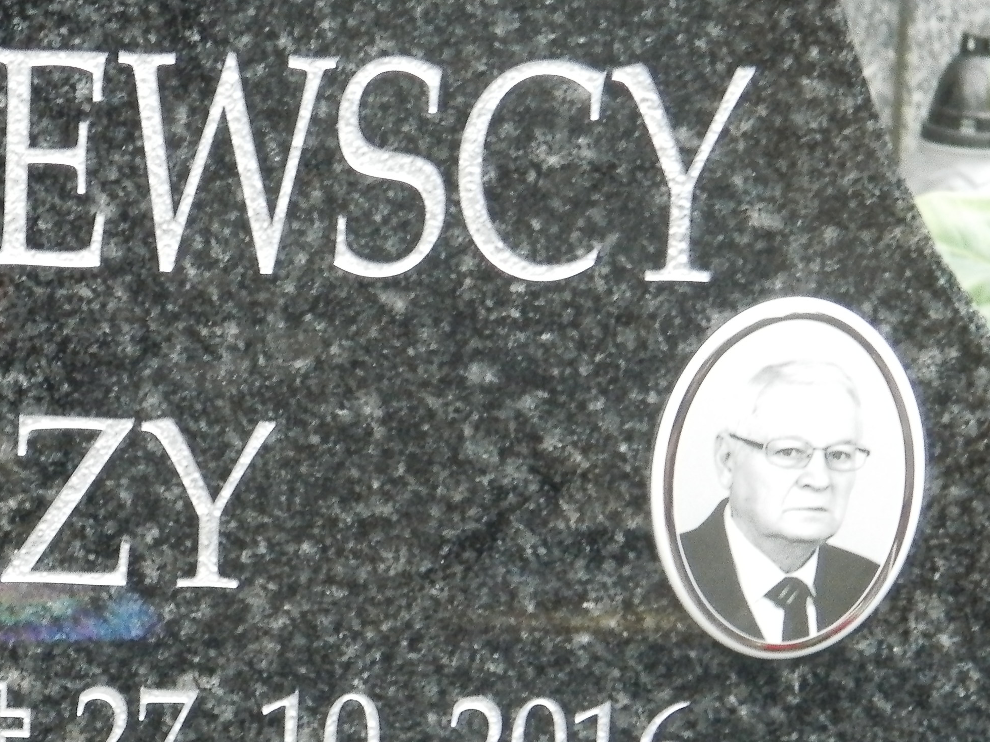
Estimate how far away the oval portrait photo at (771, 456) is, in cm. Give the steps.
Endpoints: (786, 297), (786, 658)
Physical span ≈ 14.5 cm
Span in the image = 658 - 297 = 361 px
Focal length ≈ 7150 px
Distance = focal length × physical span / span in the image = 7150 × 14.5 / 361 = 287.2 cm
